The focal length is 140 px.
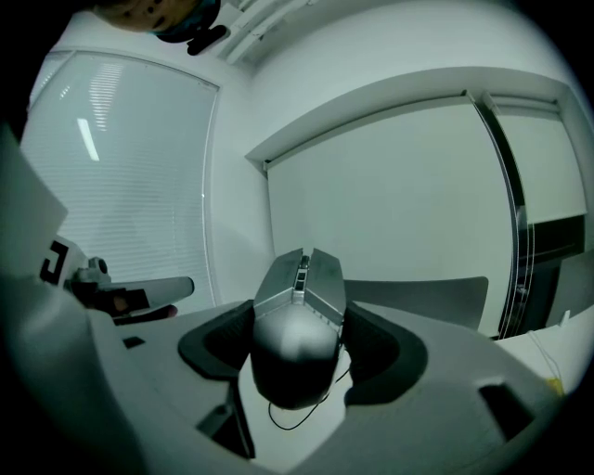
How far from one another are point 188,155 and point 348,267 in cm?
99.3

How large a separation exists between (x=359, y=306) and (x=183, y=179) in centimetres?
84.5

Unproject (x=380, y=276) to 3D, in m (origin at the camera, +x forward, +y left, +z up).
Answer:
(0.521, -0.339, -0.175)

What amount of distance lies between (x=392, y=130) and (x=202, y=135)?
3.240ft

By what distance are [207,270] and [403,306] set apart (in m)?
0.827

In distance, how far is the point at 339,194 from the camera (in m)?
0.619

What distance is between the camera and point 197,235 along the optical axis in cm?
60.7

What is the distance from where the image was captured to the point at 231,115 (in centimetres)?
74.6

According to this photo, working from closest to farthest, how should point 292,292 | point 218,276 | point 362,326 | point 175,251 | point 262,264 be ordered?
point 362,326, point 292,292, point 175,251, point 218,276, point 262,264

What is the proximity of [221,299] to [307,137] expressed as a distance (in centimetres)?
99.7

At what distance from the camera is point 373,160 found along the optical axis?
1.690 feet

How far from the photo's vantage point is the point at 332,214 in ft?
2.112

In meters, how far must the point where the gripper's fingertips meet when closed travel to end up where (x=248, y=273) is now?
0.749

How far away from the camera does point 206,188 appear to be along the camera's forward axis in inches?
25.59

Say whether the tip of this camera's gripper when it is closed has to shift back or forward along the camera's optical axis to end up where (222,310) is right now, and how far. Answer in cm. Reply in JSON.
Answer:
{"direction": "back", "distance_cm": 3.0}

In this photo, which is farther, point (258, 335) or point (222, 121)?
point (222, 121)

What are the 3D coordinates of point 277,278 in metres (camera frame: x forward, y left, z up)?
(0.107, 0.016, -0.036)

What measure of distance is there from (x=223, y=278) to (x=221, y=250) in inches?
5.96

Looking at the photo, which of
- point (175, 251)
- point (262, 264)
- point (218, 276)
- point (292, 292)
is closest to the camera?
point (292, 292)

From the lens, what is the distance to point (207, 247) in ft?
2.091

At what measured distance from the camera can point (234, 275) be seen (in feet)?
2.335

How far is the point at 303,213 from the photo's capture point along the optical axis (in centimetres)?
74.5

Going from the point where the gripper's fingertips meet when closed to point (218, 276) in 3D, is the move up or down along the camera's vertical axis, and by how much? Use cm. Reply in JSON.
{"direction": "down", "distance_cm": 16.8}

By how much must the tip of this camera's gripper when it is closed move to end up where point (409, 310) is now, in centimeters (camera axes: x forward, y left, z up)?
(21.2, -33.6, -17.3)

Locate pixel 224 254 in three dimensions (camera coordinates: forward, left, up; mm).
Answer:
(683, 391, -109)

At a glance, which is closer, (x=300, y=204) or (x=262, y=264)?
(x=300, y=204)
